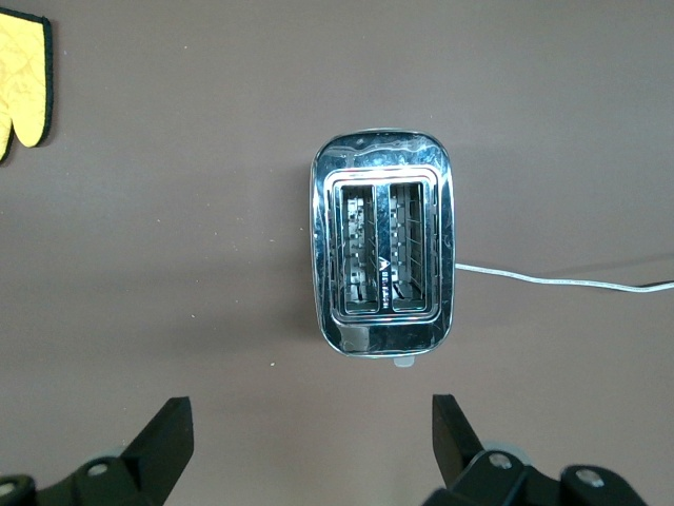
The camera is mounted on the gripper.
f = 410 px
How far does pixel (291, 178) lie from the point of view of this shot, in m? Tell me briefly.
From the lens, pixel (291, 178) is about 0.608 m away.
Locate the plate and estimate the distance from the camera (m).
This image doesn't seem to have a plate in it.
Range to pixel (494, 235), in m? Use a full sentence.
From where the picture was taken, pixel (494, 235) is about 0.613 m away.
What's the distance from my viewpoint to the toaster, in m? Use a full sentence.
The picture puts the toaster at a depth of 0.443 m.
